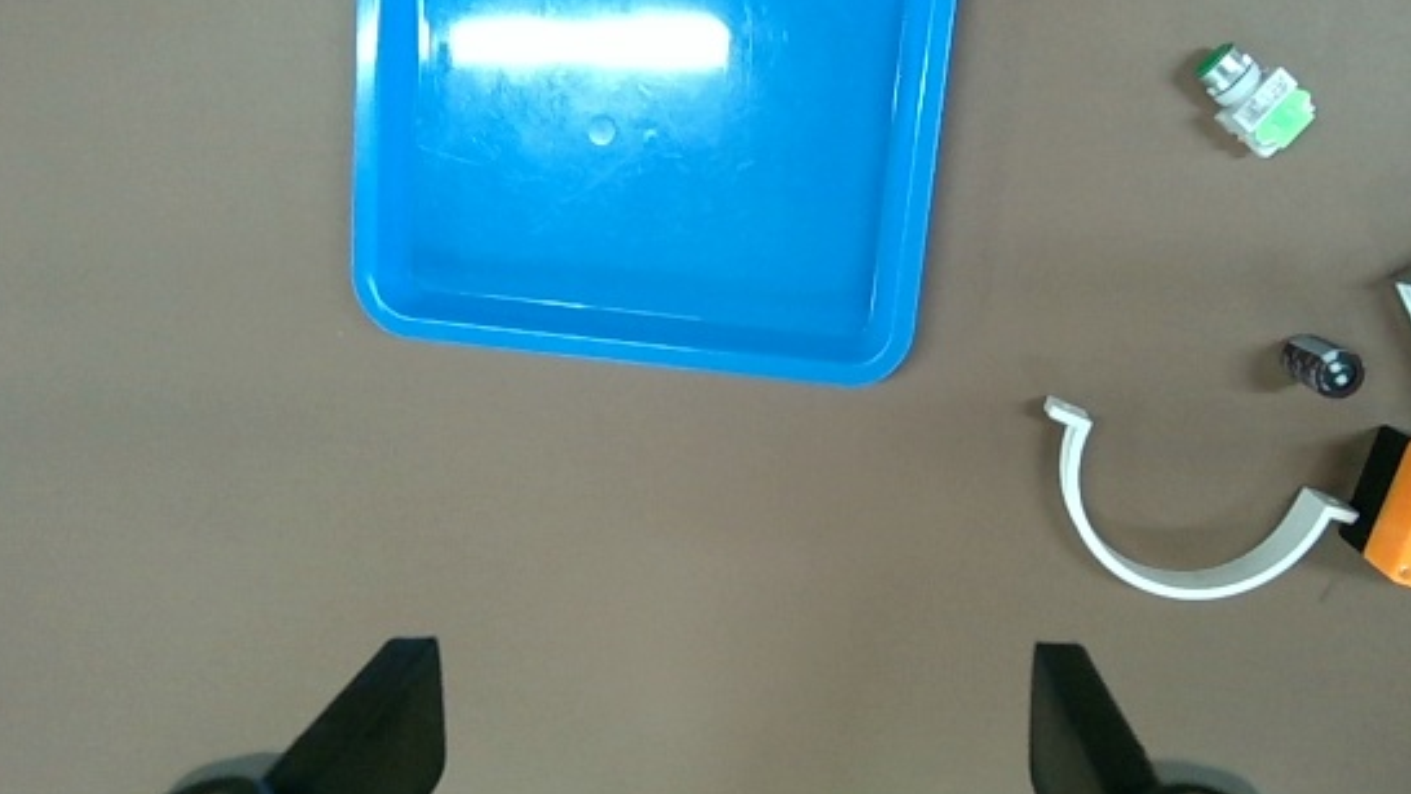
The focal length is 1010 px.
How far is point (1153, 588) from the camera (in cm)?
61.8
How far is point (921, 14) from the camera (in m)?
0.561
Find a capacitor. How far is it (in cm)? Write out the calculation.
Position in the image: (1327, 368)
Opposite edges: (1282, 345), (1361, 385)
Size in pixels = √((1361 - 1282)² + (385 - 345)²) = 89 px
Actual size ≈ 4.9 cm
Distance from the camera = focal length · actual size / size in pixels = 1010 · 4.9 / 89 = 55.6 cm
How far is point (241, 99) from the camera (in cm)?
60.0
